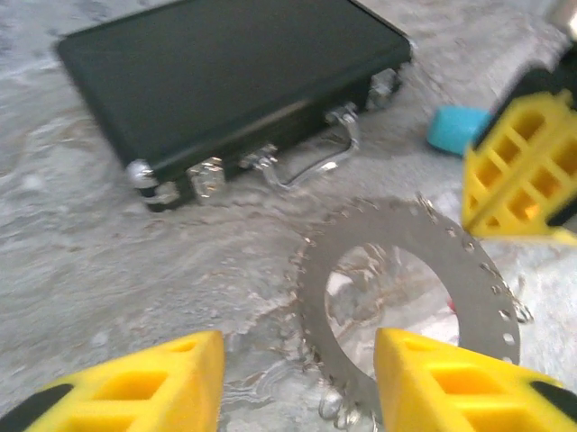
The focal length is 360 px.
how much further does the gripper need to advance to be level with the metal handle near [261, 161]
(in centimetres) 22.8
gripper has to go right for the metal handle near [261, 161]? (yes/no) no
